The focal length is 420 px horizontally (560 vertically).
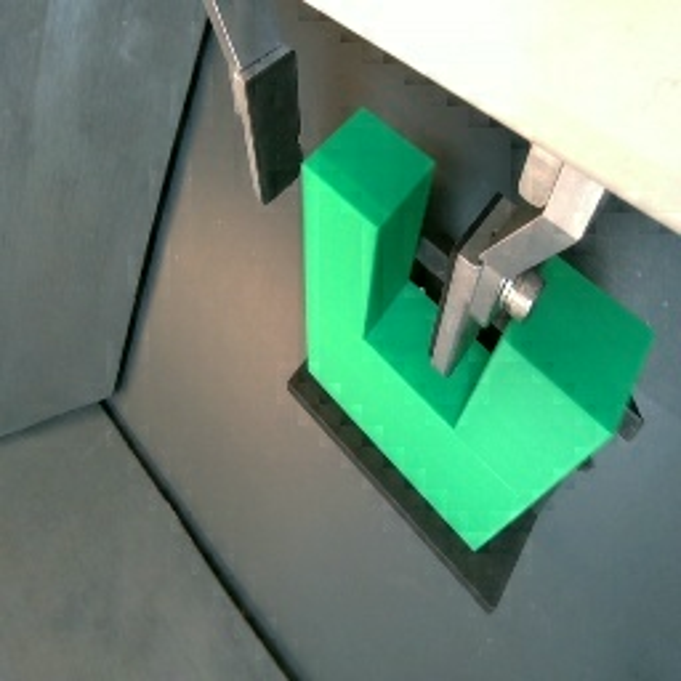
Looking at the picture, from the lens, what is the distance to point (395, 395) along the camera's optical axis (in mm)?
165

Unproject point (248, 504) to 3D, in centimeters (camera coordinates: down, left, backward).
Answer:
(8.4, 5.8, -28.4)

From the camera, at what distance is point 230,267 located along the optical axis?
0.887 feet

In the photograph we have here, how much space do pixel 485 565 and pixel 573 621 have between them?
5.4 cm

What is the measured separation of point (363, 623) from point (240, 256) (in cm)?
18.6

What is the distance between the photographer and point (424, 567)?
226 mm

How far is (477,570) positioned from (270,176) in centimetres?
15.0

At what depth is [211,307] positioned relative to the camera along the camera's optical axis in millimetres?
282

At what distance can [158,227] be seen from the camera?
298mm

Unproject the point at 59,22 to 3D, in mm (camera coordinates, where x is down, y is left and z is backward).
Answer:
(-137, 157, -236)

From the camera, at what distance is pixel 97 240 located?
11.27 inches

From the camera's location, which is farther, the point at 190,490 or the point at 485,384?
the point at 190,490

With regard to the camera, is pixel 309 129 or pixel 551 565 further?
pixel 309 129

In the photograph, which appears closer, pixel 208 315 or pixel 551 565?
pixel 551 565

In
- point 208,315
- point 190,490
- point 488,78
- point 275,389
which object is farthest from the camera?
point 190,490

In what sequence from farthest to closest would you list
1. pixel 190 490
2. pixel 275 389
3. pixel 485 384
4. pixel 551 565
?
pixel 190 490 → pixel 275 389 → pixel 551 565 → pixel 485 384

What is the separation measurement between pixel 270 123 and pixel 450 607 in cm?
20.0

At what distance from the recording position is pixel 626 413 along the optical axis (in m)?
0.134

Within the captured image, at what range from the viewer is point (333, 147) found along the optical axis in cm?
13.9

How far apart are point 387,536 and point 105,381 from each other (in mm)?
238

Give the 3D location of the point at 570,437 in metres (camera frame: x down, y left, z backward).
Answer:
(0.019, -0.063, -0.108)

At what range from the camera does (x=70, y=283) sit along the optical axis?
0.967 feet

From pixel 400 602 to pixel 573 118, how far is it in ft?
0.723
